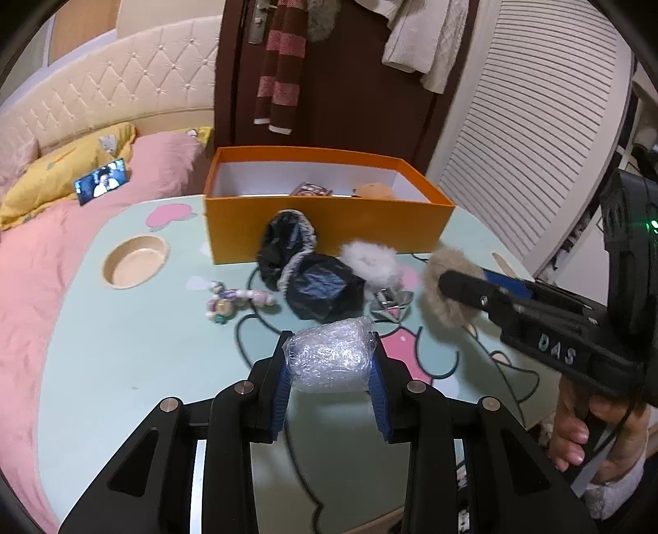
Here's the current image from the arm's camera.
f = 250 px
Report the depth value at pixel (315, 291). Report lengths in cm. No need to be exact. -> Approximately 16 cm
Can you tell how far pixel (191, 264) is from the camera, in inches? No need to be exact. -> Approximately 8 in
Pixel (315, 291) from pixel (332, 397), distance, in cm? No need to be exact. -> Approximately 7 cm
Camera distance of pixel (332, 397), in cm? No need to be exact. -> Approximately 15 cm
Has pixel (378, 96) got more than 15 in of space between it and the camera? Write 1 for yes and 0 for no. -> 1
